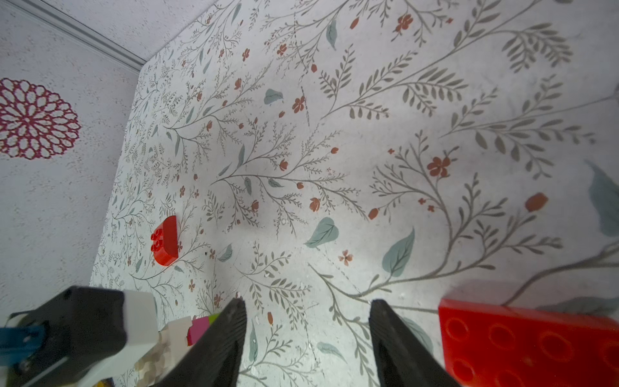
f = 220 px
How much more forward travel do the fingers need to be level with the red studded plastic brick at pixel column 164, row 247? approximately 6.9 inches
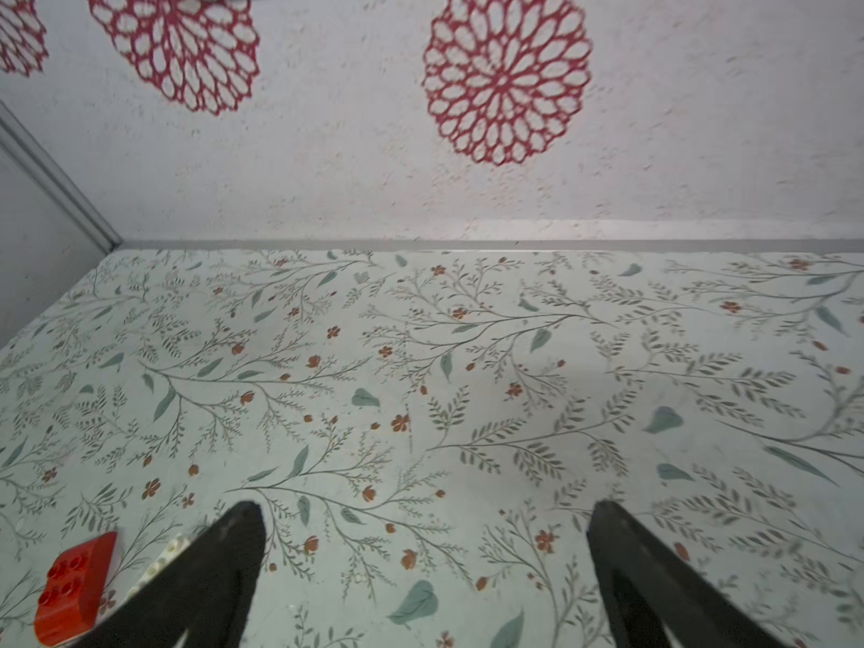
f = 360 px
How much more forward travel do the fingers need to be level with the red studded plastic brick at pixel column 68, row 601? approximately 3.4 inches
